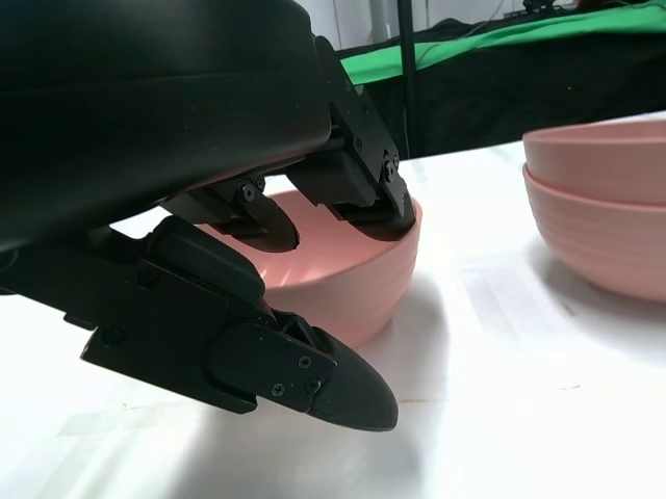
Operator: Quick one: how much further out is the stacked bowls at pixel <598, 202> than point <247, 272>? A rough figure will do.
Robot: 6 cm.
Operator: Which is closer: point <504, 80>, point <237, 311>?
Robot: Point <237, 311>.
Operator: Point <423, 119> is how far from the camera? A rough figure will do.
Robot: 77 cm.
Operator: Figure out whether point <488, 273> or point <252, 371> is nearer the camera.
Robot: Point <252, 371>.
